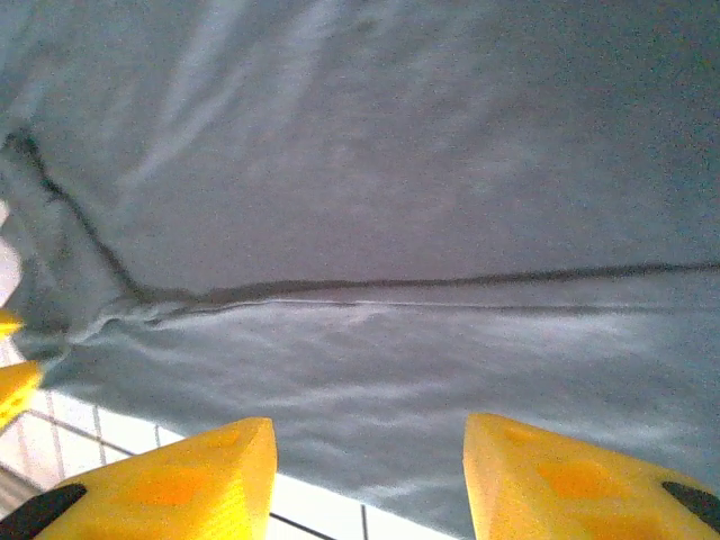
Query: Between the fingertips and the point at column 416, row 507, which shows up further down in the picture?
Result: The point at column 416, row 507
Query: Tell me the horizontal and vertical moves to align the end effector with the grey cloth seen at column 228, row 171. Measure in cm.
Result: 8.0 centimetres left / 1.0 centimetres up
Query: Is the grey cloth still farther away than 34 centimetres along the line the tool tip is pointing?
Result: No
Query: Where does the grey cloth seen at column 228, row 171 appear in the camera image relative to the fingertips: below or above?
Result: Above
